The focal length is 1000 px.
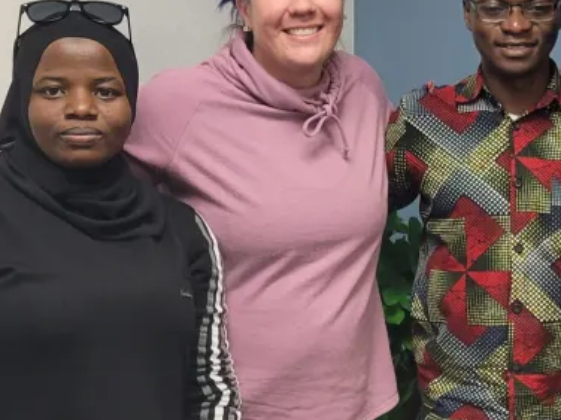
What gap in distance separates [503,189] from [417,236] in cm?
43

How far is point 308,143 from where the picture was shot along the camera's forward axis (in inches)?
59.7

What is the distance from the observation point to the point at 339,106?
160 centimetres

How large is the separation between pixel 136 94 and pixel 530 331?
66 centimetres

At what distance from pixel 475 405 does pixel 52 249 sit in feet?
2.17

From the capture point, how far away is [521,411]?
147 cm

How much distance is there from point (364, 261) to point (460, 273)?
148mm

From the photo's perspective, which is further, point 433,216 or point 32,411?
point 433,216

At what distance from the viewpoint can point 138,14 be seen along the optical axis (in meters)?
2.31

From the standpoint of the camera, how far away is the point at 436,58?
7.99 ft

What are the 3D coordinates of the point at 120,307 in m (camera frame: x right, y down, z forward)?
(-0.20, 0.12, 1.26)

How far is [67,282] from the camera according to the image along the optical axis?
124 centimetres

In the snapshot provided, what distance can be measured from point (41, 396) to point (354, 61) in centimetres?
79

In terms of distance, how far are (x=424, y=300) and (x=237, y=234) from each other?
0.33m

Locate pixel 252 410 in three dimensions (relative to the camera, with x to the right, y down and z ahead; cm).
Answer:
(-4, 30, 147)

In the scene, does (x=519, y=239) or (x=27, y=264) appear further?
(x=519, y=239)

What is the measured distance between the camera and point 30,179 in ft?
4.27

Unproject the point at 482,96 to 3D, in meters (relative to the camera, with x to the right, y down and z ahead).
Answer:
(0.31, -0.18, 1.54)

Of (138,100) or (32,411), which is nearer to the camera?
(32,411)

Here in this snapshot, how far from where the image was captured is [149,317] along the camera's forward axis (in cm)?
128

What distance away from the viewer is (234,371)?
1.46 m
